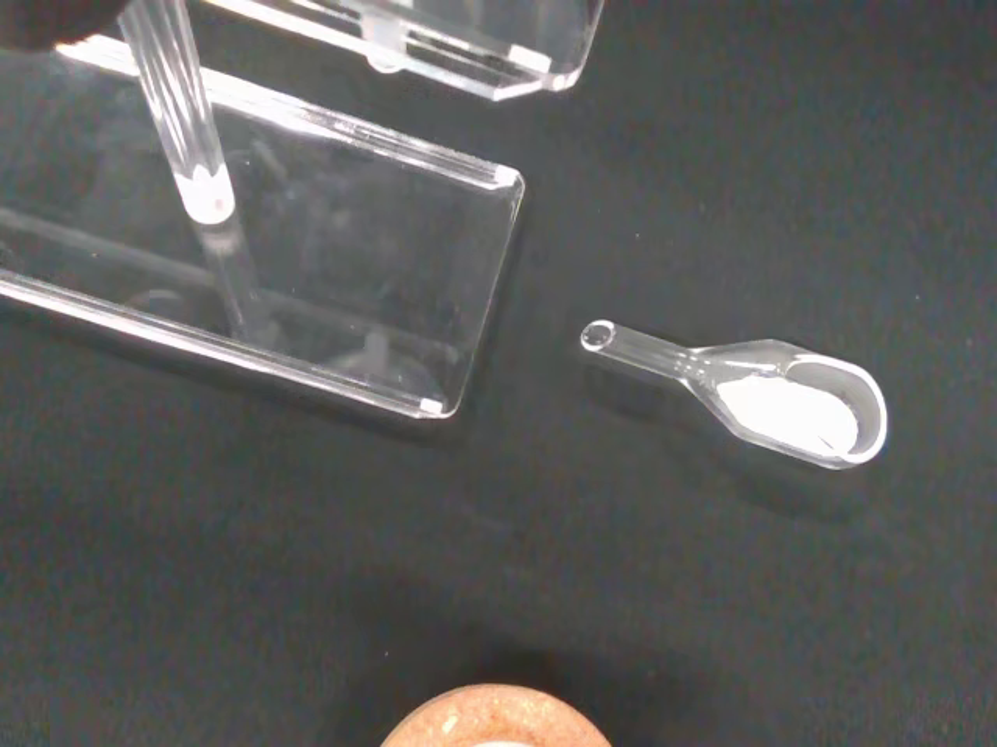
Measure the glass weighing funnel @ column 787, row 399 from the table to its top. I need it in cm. 2.5
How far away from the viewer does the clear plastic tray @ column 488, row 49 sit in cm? 15.4
